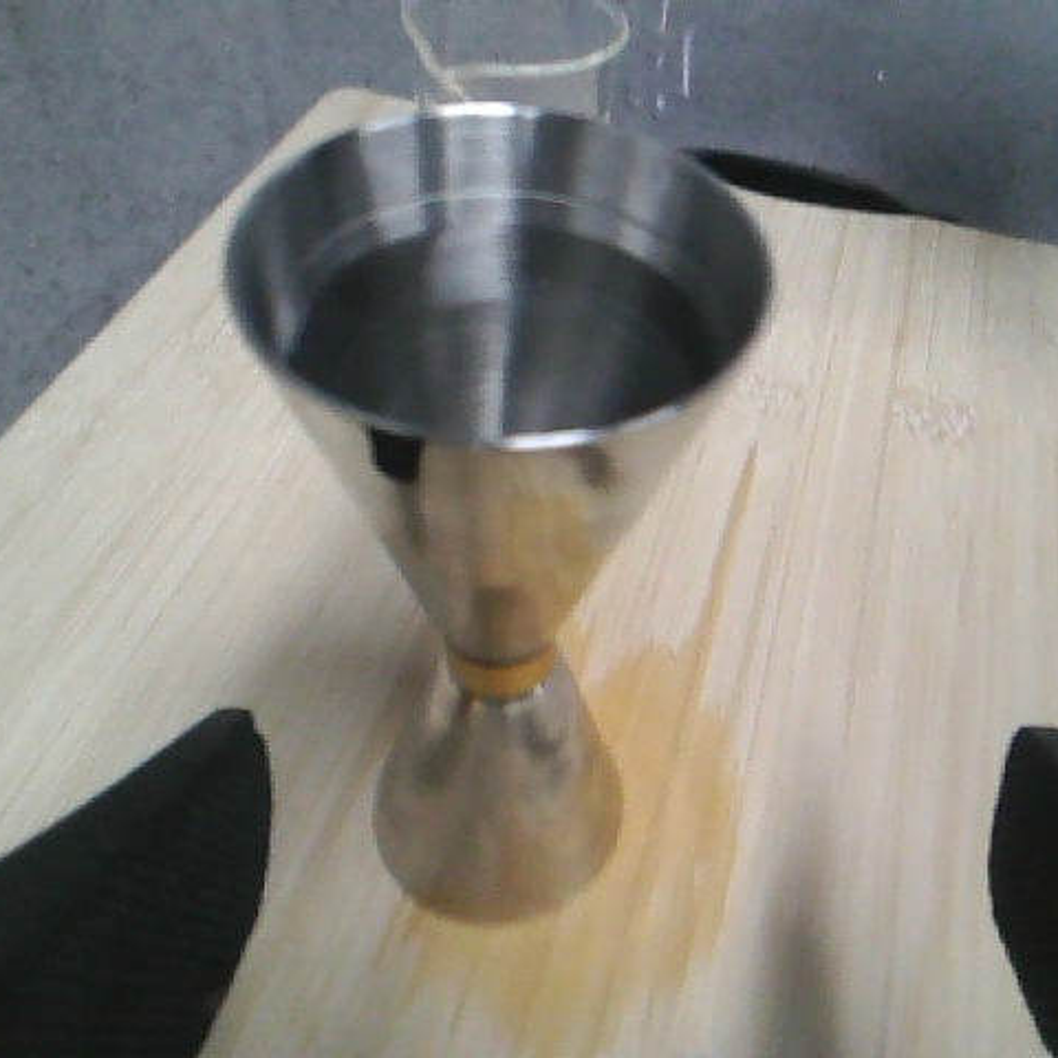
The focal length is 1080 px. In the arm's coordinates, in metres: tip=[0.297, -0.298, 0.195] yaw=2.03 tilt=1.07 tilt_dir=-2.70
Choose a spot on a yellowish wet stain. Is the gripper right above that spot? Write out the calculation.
Yellowish wet stain: pixel (664, 752)
Going straight down, the gripper lands at: (609, 984)
Error right in the picture: about 0.008 m
Error up in the picture: about 0.039 m
Picture right, in the arm's axes = (cos(yaw), sin(yaw)) = (cos(2.03), sin(2.03)) = (-0.443, 0.896)
Picture up, in the arm's axes = (-sin(yaw), cos(yaw)) = (-0.896, -0.443)
Move = error right * picture right + error up * picture up = 0.008 * (-0.443, 0.896) + 0.039 * (-0.896, -0.443) = (-0.038, -0.010) m
New position = tip + move = (0.297, -0.298) + (-0.038, -0.010) = (0.259, -0.308) m
Distance to move = sqrt((-0.038)^2 + (-0.010)^2) = 0.039 m
Lined up (within 0.02 m)? 0.039 >= 0.02, so no
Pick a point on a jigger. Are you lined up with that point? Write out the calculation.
Jigger: pixel (499, 554)
Going straight down, the gripper lands at: (609, 984)
Error right in the picture: about -0.015 m
Error up in the picture: about 0.010 m
Picture right, in the arm's axes = (cos(yaw), sin(yaw)) = (cos(2.03), sin(2.03)) = (-0.443, 0.896)
Picture up, in the arm's axes = (-sin(yaw), cos(yaw)) = (-0.896, -0.443)
Move = error right * picture right + error up * picture up = -0.015 * (-0.443, 0.896) + 0.010 * (-0.896, -0.443) = (-0.002, -0.018) m
New position = tip + move = (0.297, -0.298) + (-0.002, -0.018) = (0.295, -0.316) m
Distance to move = sqrt((-0.002)^2 + (-0.018)^2) = 0.018 m
Lined up (within 0.02 m)? 0.018 < 0.02, so yes
